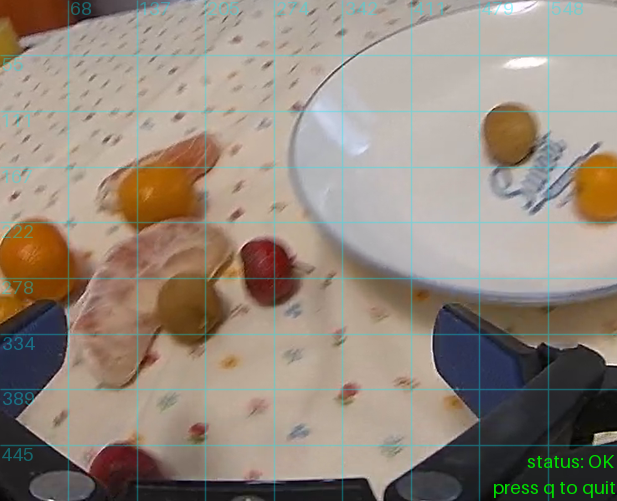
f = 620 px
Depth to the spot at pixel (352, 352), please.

0.221 m

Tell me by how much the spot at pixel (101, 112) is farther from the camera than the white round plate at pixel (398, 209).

0.164 m

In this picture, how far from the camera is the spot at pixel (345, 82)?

0.299 m

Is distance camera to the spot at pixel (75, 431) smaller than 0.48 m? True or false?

true

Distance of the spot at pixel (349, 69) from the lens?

0.302 m

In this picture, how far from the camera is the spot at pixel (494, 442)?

0.070 m

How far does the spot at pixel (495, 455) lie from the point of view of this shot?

0.068 m

